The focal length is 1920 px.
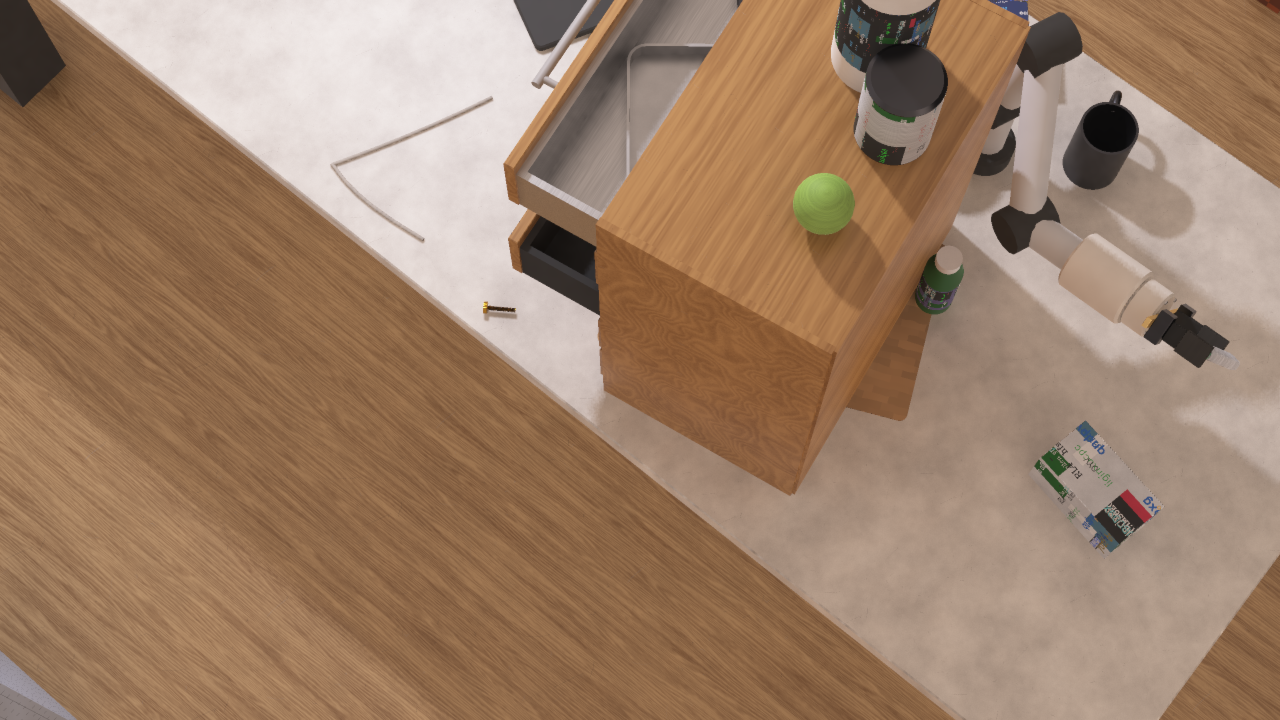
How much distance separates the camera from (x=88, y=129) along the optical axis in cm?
310.1

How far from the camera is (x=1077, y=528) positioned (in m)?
2.205

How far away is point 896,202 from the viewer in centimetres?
180.4

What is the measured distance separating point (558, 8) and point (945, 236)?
56.3 cm

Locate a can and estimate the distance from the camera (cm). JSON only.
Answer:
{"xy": [900, 103], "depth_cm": 171.5}

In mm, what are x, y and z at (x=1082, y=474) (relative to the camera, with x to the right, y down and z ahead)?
(496, 128, 2153)

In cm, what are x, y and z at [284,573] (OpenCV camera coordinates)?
(-52.9, 31.8, 286.2)

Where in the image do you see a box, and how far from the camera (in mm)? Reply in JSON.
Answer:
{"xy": [1095, 489], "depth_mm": 2147}

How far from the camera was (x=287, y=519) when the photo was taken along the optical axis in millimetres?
2890

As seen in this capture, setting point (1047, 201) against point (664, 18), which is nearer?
point (664, 18)

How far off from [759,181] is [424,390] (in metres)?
1.248

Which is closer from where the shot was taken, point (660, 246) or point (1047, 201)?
point (660, 246)

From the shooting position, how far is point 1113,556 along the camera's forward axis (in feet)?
7.209

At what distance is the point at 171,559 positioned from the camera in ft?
9.412

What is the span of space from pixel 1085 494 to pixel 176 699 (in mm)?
1387

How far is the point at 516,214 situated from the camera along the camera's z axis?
2335mm

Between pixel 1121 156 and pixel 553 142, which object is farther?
pixel 1121 156

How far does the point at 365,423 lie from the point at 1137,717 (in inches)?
51.04

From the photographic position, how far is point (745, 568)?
286.7cm
